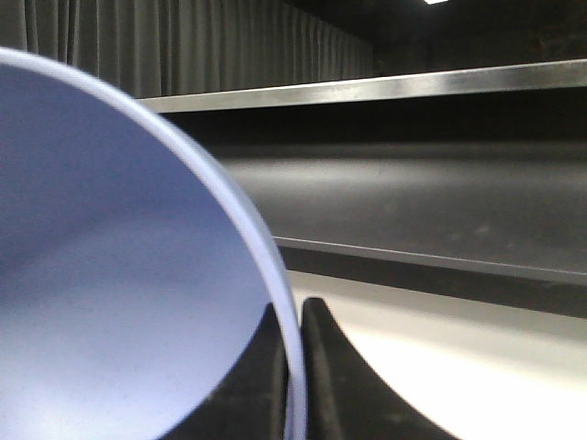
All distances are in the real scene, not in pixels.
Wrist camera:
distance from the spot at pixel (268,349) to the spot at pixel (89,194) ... 0.085 metres
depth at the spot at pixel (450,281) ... 0.289 metres
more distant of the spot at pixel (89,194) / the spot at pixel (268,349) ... the spot at pixel (89,194)
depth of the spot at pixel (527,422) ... 0.317 metres
